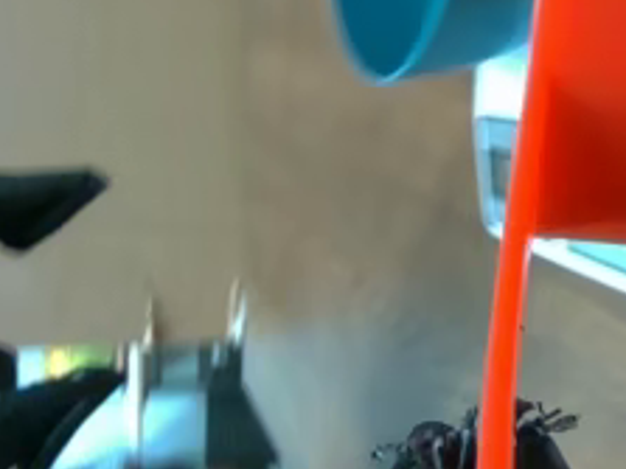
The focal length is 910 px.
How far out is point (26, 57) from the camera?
1.071 meters

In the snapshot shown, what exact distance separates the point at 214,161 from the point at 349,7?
0.775 m

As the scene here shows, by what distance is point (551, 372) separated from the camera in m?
0.436

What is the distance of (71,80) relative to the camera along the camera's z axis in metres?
1.091

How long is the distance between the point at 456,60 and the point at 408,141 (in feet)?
0.976

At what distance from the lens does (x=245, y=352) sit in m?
1.222

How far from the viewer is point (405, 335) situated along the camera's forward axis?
0.632m

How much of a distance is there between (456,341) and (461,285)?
0.036 meters

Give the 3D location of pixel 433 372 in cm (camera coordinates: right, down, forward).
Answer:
(7.9, 8.7, 58.6)

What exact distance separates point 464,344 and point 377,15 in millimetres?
220

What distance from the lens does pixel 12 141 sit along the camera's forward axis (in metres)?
1.091

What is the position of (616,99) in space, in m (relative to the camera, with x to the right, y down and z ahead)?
(0.031, -0.014, 0.090)

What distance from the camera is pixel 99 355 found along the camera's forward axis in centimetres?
118.2

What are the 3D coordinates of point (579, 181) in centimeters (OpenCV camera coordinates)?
(2.9, -0.6, 9.5)

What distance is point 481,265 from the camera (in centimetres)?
50.8

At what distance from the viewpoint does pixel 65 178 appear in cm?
45.6
